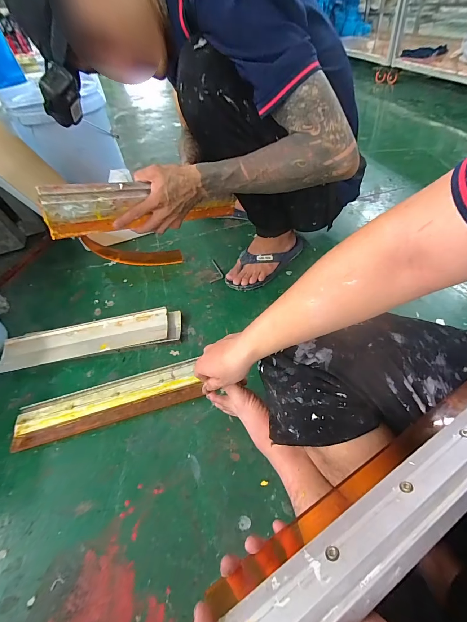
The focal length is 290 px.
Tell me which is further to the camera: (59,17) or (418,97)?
(418,97)

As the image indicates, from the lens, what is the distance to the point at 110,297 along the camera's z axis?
0.879 metres

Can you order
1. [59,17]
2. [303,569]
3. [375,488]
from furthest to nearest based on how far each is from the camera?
[59,17]
[375,488]
[303,569]

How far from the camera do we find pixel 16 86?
1328 mm

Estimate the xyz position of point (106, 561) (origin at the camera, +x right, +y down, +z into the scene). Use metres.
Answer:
(-0.193, 0.392, 0.435)

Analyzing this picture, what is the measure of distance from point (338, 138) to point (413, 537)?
0.533 m

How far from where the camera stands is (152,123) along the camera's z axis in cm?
218.3

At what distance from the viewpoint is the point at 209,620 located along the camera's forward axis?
213 mm

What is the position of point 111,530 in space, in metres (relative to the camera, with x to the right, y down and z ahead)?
(-0.196, 0.361, 0.460)

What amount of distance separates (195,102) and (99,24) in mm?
185

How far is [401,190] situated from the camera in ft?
3.532

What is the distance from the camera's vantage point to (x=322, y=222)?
0.775 metres

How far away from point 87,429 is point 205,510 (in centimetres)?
28.8

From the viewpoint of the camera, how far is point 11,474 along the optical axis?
0.566 m

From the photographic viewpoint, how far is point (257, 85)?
1.532 ft

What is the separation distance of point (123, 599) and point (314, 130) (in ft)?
2.525

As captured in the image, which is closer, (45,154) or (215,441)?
(215,441)

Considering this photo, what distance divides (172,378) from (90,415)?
0.176 meters

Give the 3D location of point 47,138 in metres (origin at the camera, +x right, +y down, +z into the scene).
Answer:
(-0.681, -0.630, 1.190)

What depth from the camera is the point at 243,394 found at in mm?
478

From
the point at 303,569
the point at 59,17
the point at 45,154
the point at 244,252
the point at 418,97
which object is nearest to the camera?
the point at 303,569

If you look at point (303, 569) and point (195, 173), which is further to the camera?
point (195, 173)

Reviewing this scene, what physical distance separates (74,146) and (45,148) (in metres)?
0.106
